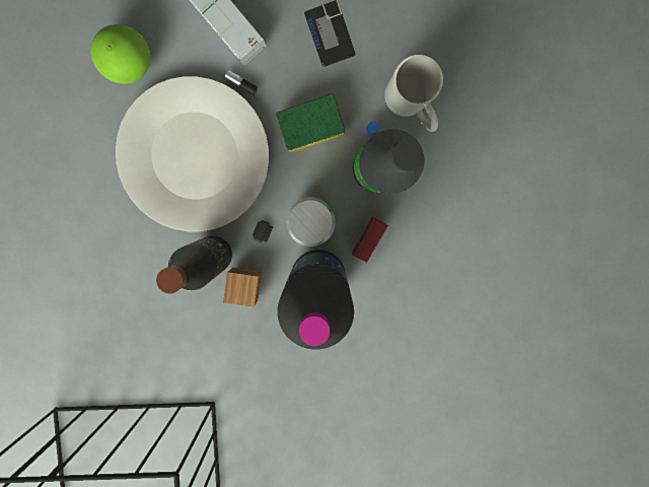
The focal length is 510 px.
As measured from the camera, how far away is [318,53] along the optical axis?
77.9 cm

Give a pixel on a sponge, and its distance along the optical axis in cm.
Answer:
(310, 123), 75.1 cm

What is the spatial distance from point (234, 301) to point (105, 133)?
12.92 inches

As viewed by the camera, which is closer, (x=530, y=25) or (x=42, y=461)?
(x=530, y=25)

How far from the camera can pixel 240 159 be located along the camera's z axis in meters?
0.791

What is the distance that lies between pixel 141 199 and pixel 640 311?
80.7cm

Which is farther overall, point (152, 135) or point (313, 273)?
point (152, 135)

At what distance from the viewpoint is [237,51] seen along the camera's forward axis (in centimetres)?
74.3

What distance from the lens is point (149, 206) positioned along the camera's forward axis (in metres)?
0.789

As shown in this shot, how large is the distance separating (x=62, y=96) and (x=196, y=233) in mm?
290

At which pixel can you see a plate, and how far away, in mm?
[192, 153], 792 mm

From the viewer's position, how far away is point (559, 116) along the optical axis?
2.589 feet

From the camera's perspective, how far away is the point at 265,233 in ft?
2.634

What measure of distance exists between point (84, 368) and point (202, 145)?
409mm

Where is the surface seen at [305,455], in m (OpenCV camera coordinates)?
(-0.031, 0.349, 0.848)

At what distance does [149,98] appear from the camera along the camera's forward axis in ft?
2.530

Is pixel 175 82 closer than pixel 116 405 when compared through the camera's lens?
Yes

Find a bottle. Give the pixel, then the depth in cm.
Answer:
[316, 301], 54.1 cm

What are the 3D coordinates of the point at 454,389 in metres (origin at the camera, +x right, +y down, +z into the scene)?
(0.212, 0.237, 0.836)

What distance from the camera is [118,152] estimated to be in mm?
777
